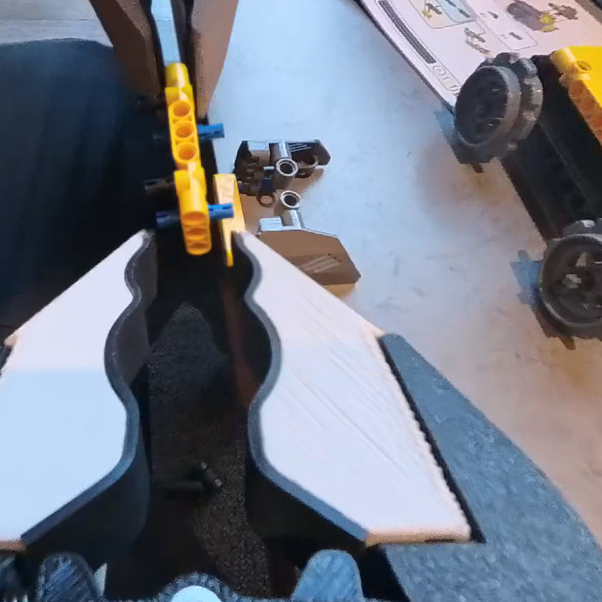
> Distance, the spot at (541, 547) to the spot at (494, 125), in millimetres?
Roughly 186 millimetres
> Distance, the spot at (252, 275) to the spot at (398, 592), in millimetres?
Roughly 78 millimetres
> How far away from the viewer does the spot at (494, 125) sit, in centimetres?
Roughly 22.1 centimetres
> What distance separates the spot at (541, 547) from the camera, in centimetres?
Roughly 7.0 centimetres
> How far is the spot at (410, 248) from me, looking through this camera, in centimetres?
Roughly 20.5 centimetres
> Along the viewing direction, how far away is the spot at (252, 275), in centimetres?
Roughly 12.5 centimetres
